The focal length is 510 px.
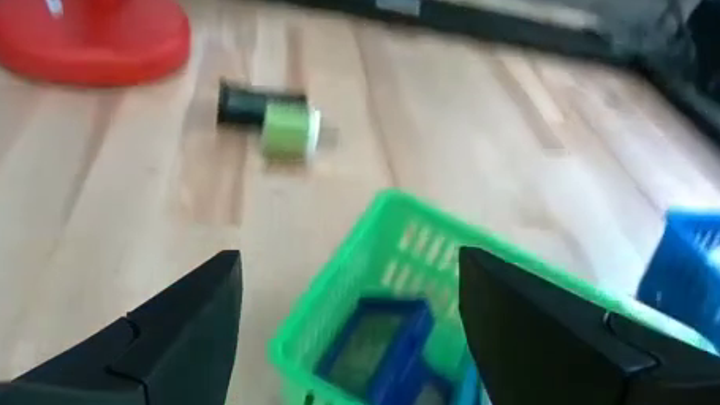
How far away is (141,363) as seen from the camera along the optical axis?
0.061 m

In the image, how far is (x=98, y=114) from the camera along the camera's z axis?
1.044 feet

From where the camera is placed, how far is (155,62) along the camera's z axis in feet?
1.160

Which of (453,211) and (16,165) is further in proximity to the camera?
(453,211)

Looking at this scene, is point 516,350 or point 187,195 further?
point 187,195

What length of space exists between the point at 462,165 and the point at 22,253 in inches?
11.27

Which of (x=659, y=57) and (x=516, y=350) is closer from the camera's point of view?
(x=516, y=350)

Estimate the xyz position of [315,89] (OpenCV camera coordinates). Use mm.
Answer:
(-37, -92, 413)

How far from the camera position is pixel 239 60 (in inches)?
16.43

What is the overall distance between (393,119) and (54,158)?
24.3 cm

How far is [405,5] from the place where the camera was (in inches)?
21.85

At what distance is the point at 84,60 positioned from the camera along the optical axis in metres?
0.324

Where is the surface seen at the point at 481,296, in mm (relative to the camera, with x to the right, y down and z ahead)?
(22, 17, 96)

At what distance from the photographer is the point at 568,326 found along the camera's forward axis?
0.073 m

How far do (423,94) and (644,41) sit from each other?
376 mm

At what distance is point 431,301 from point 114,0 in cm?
32.4

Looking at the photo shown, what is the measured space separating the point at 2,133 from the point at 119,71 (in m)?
0.086

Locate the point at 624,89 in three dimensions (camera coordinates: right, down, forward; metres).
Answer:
(0.289, -0.125, 0.591)

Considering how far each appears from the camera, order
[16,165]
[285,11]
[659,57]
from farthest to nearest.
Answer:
1. [659,57]
2. [285,11]
3. [16,165]

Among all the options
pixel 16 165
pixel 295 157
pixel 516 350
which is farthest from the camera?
pixel 295 157

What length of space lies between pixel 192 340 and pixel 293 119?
25.9 centimetres

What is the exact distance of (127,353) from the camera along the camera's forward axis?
0.063m

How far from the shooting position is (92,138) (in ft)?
0.984
